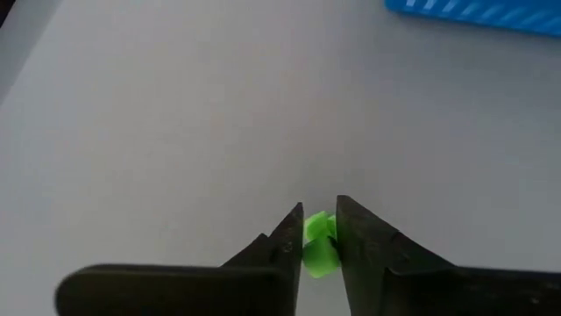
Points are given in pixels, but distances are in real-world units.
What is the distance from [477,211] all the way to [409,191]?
0.087ft

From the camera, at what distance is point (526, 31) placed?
10.7 cm

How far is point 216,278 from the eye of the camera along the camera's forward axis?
0.03 metres

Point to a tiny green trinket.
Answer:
[319, 246]

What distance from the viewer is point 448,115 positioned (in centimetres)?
11.7

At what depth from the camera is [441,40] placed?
11.9 cm

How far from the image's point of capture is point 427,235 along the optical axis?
4.54 inches

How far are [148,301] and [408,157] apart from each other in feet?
0.36

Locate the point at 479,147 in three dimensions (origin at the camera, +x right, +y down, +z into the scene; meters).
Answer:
(0.080, -0.006, 0.114)

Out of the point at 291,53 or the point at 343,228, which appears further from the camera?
the point at 291,53

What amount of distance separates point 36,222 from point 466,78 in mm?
219

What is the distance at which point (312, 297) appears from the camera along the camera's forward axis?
122 mm

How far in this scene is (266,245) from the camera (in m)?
0.07

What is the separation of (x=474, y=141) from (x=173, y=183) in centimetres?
13.4

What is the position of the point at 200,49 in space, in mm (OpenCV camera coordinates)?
(-40, -54, 137)

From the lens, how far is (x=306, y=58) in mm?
129

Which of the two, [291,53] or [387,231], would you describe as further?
[291,53]

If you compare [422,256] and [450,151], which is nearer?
[422,256]
